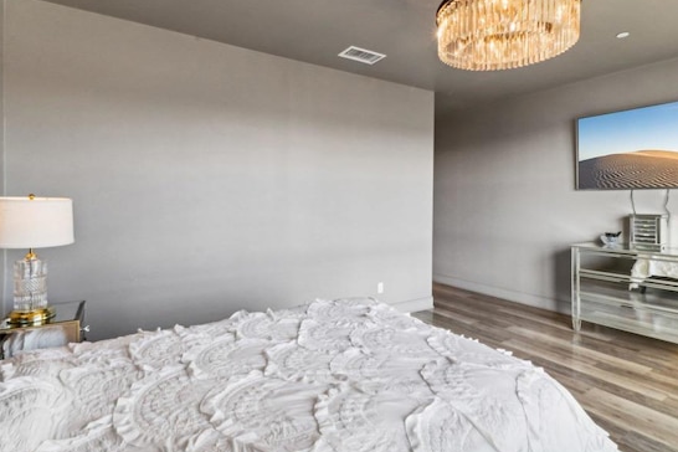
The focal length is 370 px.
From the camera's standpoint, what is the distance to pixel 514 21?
172 centimetres

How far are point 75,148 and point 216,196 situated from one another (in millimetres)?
991

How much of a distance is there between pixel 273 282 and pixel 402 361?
2143mm

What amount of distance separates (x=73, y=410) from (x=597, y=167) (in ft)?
15.0

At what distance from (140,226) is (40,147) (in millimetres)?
791

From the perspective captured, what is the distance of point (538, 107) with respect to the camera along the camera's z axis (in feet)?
14.2

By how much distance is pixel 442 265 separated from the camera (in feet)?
18.8

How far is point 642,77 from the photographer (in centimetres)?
342

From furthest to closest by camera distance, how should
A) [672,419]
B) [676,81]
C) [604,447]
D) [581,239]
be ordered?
[581,239] > [676,81] > [672,419] > [604,447]

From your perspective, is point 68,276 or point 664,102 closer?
point 68,276

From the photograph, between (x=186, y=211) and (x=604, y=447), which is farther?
(x=186, y=211)

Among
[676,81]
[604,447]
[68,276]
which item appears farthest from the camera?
[676,81]

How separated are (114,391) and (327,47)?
9.47ft

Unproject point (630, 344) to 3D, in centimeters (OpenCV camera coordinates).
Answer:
(259, 105, 317)

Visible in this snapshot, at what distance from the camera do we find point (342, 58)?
340 cm

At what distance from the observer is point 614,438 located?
1942 mm

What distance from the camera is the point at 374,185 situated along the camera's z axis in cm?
401

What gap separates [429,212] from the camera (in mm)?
4426

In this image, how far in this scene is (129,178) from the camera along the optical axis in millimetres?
2818

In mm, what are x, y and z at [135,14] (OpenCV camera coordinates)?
(-1445, -1517, 2683)

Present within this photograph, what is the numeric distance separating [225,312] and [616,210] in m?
3.97

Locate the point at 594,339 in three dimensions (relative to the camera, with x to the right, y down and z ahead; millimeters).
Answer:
(2371, 1052, 3326)
